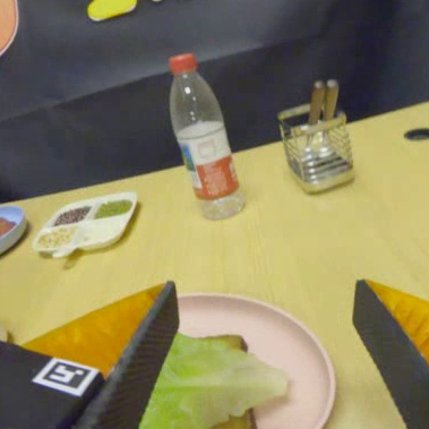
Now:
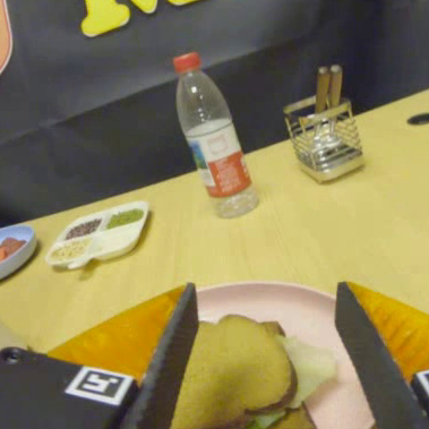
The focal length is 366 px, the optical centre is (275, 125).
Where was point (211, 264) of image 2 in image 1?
[190, 266]
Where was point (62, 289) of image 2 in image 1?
[46, 276]
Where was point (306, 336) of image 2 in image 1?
[264, 354]
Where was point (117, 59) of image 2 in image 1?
[120, 44]
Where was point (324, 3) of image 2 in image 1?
[334, 4]
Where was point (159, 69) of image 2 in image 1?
[161, 58]
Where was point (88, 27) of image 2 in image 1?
[94, 11]
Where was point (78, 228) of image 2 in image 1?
[67, 214]
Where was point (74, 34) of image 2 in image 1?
[79, 17]
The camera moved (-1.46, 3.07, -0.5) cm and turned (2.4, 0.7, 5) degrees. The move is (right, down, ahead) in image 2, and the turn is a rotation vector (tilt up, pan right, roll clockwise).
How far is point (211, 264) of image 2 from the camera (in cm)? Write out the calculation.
In image 1: (190, 266)
Lens distortion: too large to triangulate
Depth ≈ 36.3 cm
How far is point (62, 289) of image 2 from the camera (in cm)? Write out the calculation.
In image 1: (46, 276)
Lens distortion: too large to triangulate
Depth ≈ 35.8 cm
